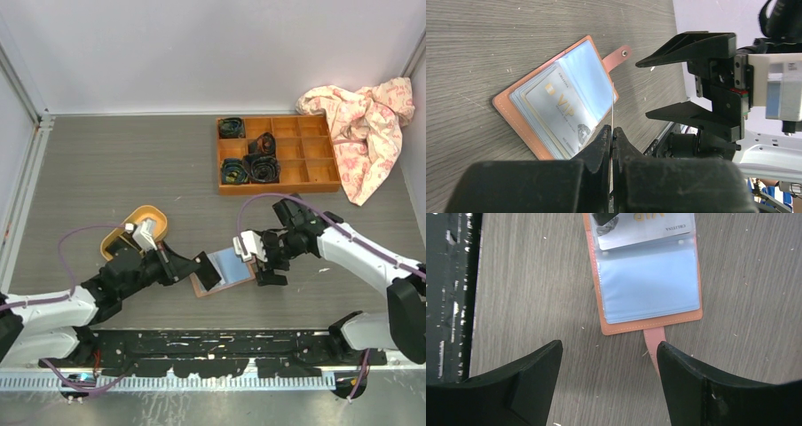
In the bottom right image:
Projected onto the approach axis, the distance from the fingertips to the card holder near (x=647, y=288) comes to 6.0 centimeters.
In the left-right direction, the silver credit card near (x=647, y=231) is displaced from the claw by 3.6 centimeters to the right.
The camera is separated from the silver credit card near (x=647, y=231) by 17.2 centimeters.
